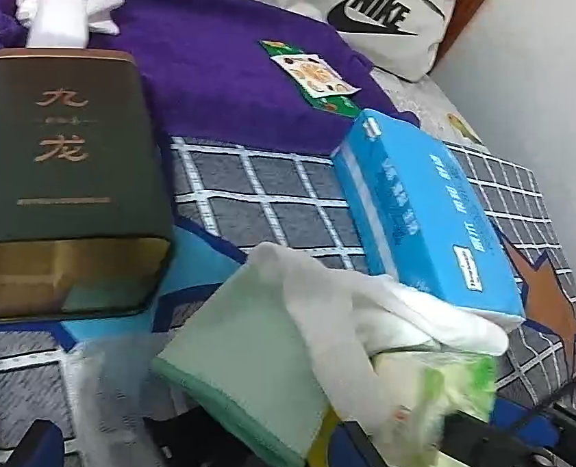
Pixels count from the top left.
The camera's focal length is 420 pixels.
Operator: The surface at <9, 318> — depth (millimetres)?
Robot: Approx. 144 millimetres.
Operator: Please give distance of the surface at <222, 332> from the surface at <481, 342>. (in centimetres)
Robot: Approx. 11.6 centimetres.
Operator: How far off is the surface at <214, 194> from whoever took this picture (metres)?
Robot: Approx. 0.237 metres.
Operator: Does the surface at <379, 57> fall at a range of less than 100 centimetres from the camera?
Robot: Yes.
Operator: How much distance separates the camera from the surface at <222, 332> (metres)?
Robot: Approx. 0.153 metres.
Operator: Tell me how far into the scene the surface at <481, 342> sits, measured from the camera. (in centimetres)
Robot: Approx. 17.3 centimetres.
